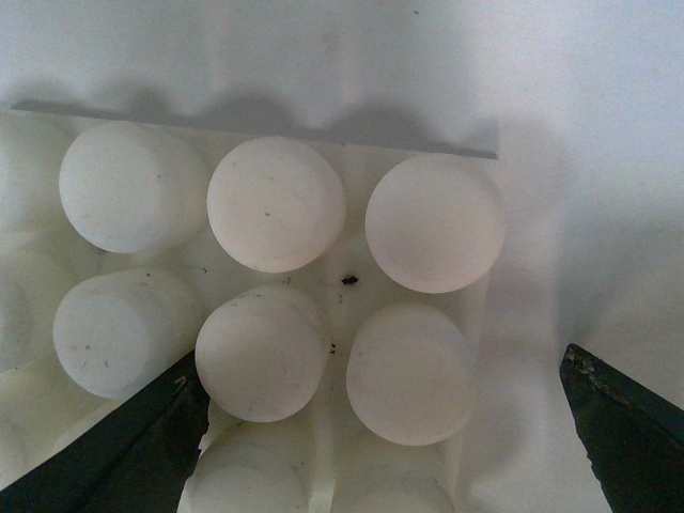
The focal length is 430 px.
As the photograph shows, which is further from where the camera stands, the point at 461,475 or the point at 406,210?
the point at 461,475

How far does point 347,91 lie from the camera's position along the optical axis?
92 mm

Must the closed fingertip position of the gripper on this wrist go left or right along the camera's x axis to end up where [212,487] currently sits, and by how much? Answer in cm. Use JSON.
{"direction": "left", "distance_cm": 3.4}

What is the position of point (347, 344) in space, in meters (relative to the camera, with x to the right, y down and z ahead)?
(0.001, 0.019, 0.098)

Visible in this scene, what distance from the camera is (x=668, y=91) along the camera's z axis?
86 millimetres

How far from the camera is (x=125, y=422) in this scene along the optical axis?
0.07 meters

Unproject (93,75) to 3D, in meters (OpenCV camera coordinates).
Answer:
(-0.058, -0.044, 0.098)

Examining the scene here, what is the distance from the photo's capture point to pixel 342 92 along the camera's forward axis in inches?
3.64

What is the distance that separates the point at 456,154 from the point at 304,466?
7.4 centimetres

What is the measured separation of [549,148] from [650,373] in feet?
0.18

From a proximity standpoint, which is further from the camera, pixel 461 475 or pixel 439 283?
pixel 461 475

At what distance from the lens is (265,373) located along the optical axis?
80 mm

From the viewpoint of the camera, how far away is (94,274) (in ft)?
0.34

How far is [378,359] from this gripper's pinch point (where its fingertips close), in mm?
24

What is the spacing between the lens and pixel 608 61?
0.09 meters

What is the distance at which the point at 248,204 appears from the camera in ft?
0.25

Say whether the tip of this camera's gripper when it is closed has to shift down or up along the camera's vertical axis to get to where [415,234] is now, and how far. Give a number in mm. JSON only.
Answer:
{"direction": "up", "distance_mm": 27}

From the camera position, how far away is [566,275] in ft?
0.30

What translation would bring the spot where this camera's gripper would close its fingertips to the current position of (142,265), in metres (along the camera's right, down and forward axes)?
(-0.055, -0.022, 0.000)

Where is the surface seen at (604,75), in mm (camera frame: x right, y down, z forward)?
(54, -38, 87)

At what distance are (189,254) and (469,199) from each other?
6.3 centimetres

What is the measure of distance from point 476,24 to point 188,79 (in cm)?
6.4

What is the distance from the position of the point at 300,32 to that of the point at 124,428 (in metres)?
0.09

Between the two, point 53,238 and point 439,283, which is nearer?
point 439,283
